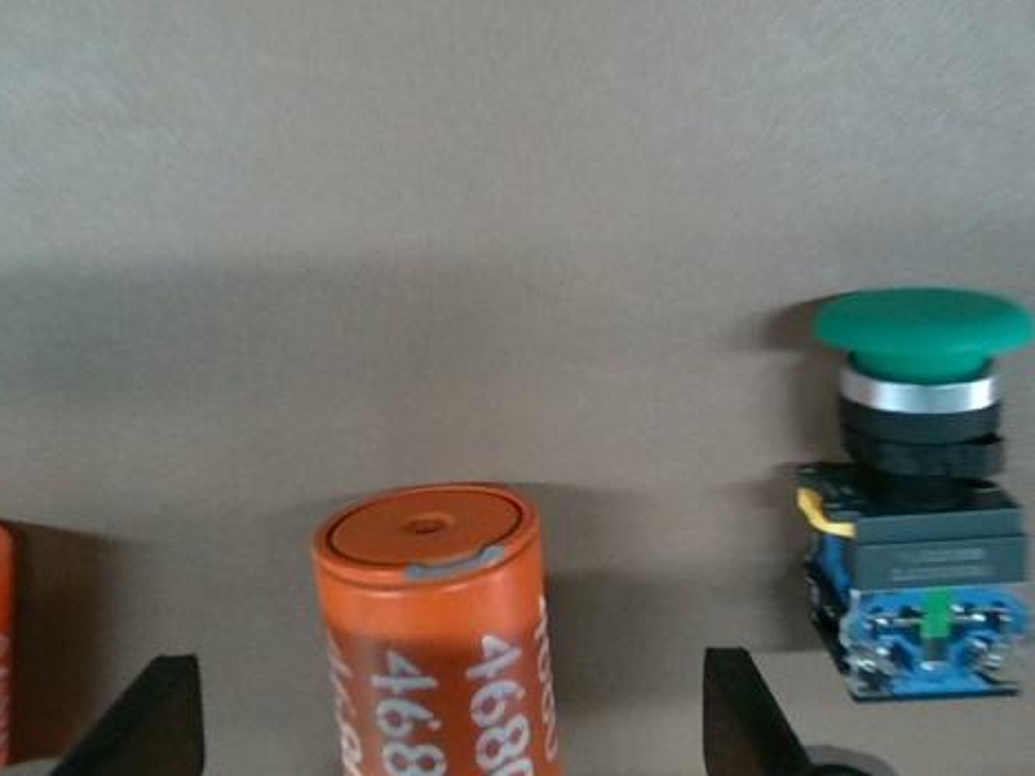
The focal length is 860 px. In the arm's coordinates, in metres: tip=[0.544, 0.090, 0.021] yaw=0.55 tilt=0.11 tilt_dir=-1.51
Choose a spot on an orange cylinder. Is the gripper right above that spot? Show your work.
Orange cylinder: pixel (441, 670)
Where the gripper would land: (457, 671)
Offset right in the picture ≈ -0.002 m
Offset up in the picture ≈ 0.006 m
Picture right, in the arm's axes = (cos(yaw), sin(yaw)) = (cos(0.55), sin(0.55)) = (0.853, 0.523)
Picture up, in the arm's axes = (-sin(yaw), cos(yaw)) = (-0.523, 0.853)
Move = offset right × picture right + offset up × picture up = -0.002 × (0.853, 0.523) + 0.006 × (-0.523, 0.853) = (-0.005, 0.004) m
Goal = tip + move = (0.544, 0.090) + (-0.005, 0.004) = (0.539, 0.094) m
Distance to move = √((-0.005)² + 0.004²) = 0.006 m
Lined up (within 0.02 m)? 0.006 < 0.02, so yes
